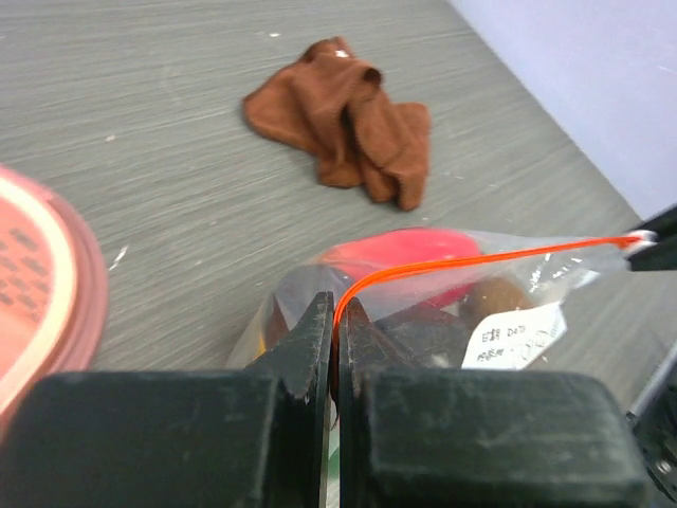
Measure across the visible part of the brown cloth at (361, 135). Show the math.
Actual span ≈ 22.1 cm
Opposite edges: (280, 69), (424, 187)
Span in the image = √((424 − 280)² + (187 − 69)²) = 186 px
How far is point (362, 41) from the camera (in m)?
0.591
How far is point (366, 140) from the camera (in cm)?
42.6
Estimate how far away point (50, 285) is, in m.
0.151
